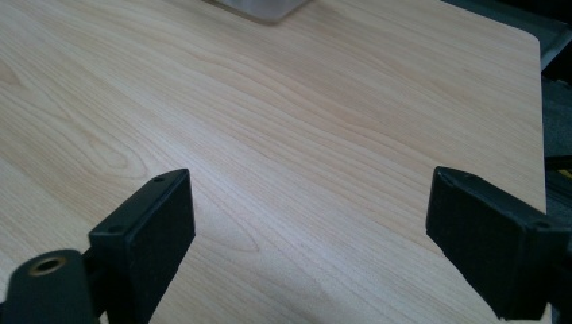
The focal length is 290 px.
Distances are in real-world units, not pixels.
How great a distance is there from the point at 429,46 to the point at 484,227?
12.62 inches

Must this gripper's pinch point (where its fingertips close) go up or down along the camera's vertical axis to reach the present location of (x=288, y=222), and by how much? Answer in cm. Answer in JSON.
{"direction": "down", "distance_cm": 2.6}

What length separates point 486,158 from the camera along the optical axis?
22.2 cm

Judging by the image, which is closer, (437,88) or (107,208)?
(107,208)

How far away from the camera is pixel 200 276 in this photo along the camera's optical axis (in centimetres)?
13.5

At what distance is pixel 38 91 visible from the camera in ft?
0.63

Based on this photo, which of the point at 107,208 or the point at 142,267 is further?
the point at 107,208

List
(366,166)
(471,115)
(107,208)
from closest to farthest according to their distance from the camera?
(107,208), (366,166), (471,115)

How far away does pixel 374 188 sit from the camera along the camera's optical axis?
0.18m

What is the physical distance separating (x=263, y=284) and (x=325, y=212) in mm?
53

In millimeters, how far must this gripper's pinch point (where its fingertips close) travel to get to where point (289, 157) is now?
79

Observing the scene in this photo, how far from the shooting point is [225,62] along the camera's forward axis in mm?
247

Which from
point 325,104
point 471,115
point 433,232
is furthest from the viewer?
point 471,115

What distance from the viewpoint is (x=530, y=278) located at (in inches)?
2.51

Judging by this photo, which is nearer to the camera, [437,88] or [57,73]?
[57,73]

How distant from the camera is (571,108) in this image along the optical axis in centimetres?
158.9

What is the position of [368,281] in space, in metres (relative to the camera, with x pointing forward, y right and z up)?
(0.146, 0.042, -0.060)

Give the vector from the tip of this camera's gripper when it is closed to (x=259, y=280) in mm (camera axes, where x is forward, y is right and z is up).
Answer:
(25, -21, -49)

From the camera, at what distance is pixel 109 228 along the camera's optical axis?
0.205ft

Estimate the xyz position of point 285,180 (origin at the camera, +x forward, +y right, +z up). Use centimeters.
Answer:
(17.8, 0.0, -1.1)

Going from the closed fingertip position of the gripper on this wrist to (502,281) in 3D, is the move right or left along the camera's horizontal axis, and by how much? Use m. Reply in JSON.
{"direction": "right", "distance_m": 0.041}

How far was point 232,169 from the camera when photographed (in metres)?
0.18

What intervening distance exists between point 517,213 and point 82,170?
0.619ft

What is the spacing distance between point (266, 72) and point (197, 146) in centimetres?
10.0

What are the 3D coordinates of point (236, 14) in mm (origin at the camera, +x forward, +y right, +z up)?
(306, -51, 155)

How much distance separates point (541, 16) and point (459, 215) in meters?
1.91

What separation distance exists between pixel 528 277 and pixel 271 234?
0.11 m
